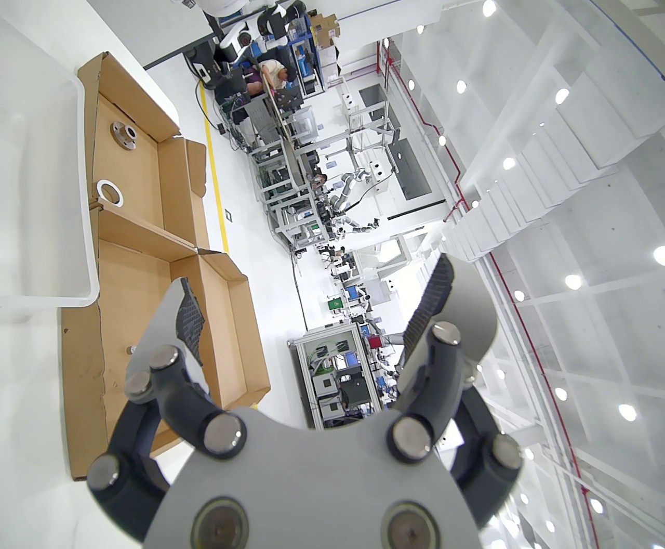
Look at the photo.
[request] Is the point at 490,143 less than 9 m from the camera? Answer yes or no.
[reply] yes
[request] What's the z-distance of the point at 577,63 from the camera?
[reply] 2.19 m or so.
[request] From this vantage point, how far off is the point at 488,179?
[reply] Somewhere near 4.17 m.
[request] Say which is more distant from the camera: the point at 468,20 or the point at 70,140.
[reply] That would be the point at 468,20.
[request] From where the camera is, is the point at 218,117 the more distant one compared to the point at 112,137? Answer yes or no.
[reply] yes
